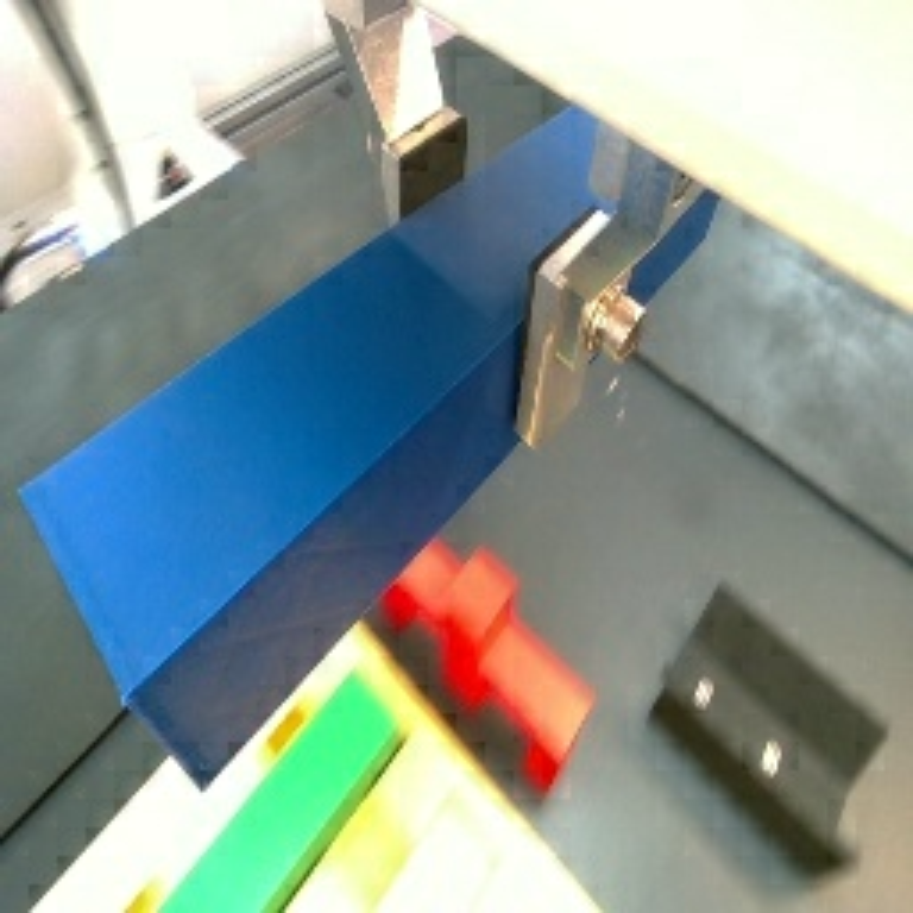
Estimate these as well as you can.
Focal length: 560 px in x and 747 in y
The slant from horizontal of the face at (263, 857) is 2 deg.
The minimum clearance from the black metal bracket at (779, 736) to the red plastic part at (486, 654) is 42 millimetres.
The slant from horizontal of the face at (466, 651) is 86 deg.
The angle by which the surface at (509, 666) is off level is 4 deg.
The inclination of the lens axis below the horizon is 52 deg.
